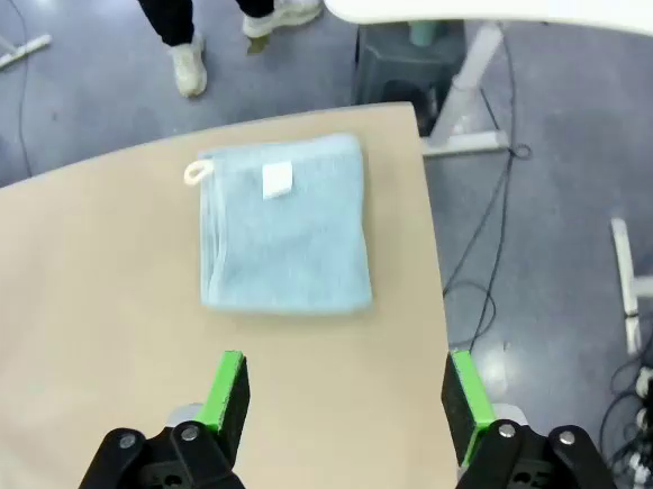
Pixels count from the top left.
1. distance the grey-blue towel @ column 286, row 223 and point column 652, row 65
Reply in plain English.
About 76.0 in apart.
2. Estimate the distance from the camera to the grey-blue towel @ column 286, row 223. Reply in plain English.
15.9 in from the camera.
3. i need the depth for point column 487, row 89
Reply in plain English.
Close to 52.5 in.
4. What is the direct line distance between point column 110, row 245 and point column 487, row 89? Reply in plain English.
53.1 in
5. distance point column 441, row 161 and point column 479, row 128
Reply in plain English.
About 7.6 in apart.
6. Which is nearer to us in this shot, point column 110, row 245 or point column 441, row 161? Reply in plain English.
Point column 110, row 245 is the nearer one.
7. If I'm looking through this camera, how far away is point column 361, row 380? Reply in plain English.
I'd estimate 15.7 in.
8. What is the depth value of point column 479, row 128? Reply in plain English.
Looks like 51.9 in.
